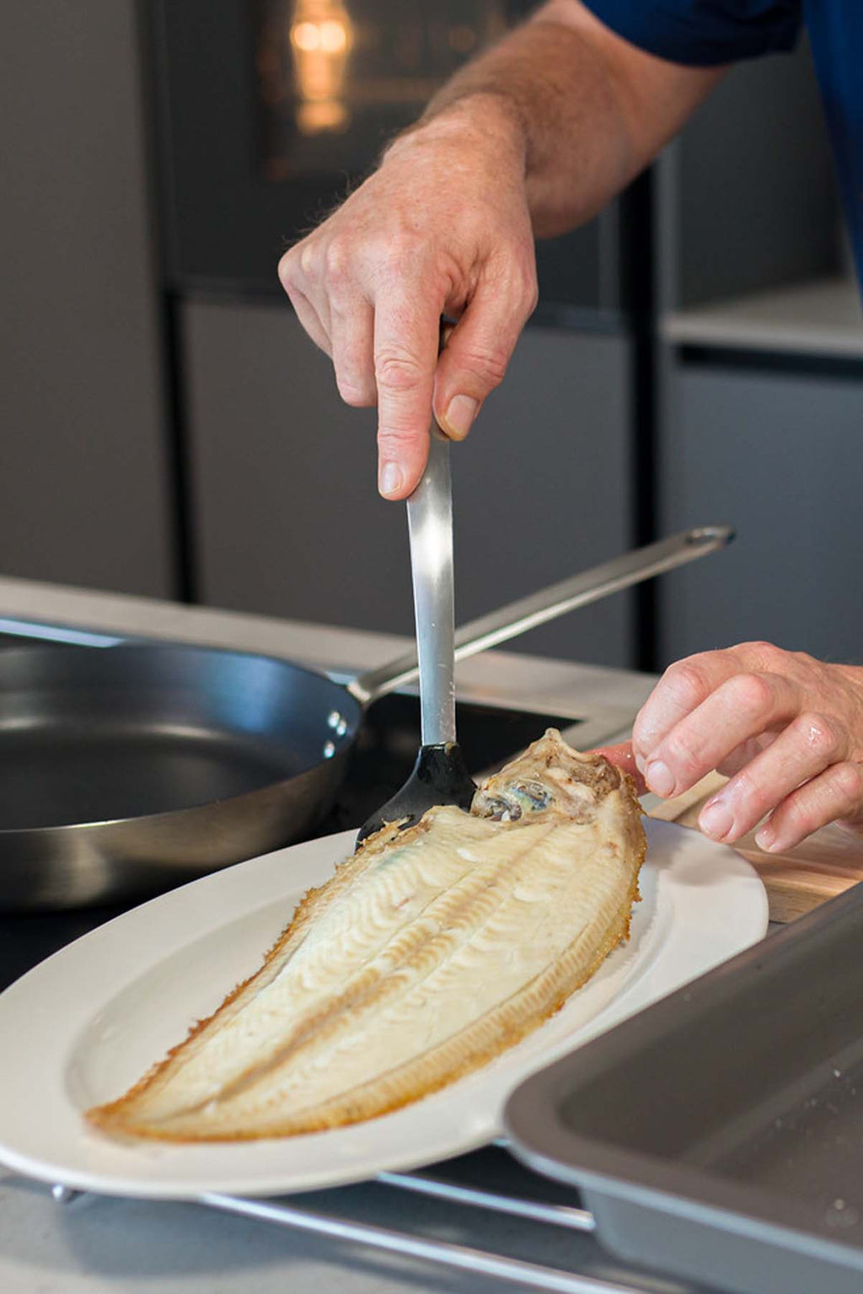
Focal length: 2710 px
Report the depth value at the fish spatula. 1.25 m
What distance separates the fish fillet at 413,962 from the pan handle at 553,604? 0.42 m
How far are the fish spatula at 431,653 and the spot at 92,907 from each other? 0.19 m
nearer the camera? the pan handle at 553,604 or the fish fillet the fish fillet
How far does the camera sit from the spot at 416,459? 1.28 m
Could you estimate how far the spot at 715,729 is from the camera? 1.20 m
